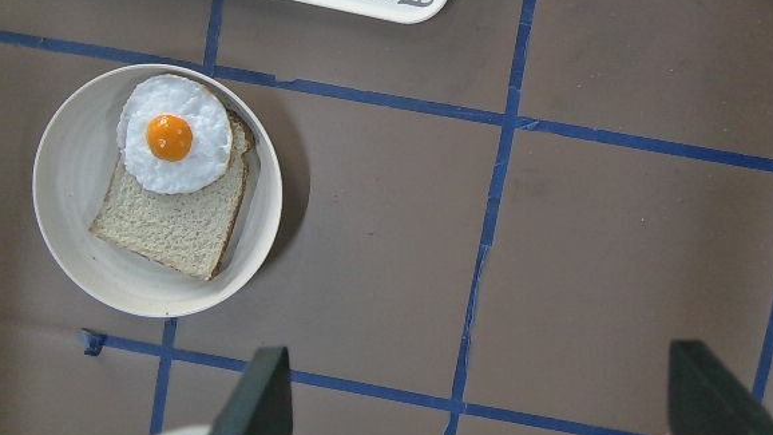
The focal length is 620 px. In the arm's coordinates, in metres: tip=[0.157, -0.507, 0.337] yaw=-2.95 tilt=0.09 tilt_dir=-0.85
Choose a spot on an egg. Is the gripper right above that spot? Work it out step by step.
Egg: pixel (175, 138)
Spot straight below the gripper: (466, 199)
Gap right in the image ~ -0.219 m
Gap up in the image ~ 0.055 m
Image right, in the arm's axes = (cos(yaw), sin(yaw)) = (cos(-2.95), sin(-2.95)) = (-0.982, -0.190)
Image up, in the arm's axes = (-sin(yaw), cos(yaw)) = (0.190, -0.982)
Move = gap right * image right + gap up * image up = -0.219 * (-0.982, -0.190) + 0.055 * (0.190, -0.982) = (0.226, -0.012) m
Target = tip + move = (0.157, -0.507) + (0.226, -0.012) = (0.383, -0.519) m
Length of the move = sqrt(0.226**2 + (-0.012)**2) = 0.226 m
Lined up (within 0.02 m)? 0.226 >= 0.02, so no
